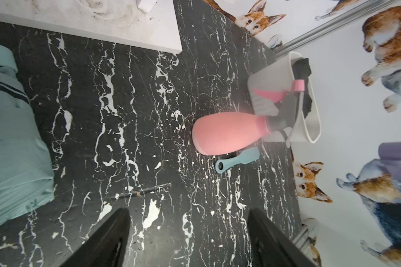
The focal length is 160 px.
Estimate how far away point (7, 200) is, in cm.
13.2
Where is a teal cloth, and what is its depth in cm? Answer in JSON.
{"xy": [3, 148], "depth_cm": 13.9}
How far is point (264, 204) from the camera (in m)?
0.482
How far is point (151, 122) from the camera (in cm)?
28.6
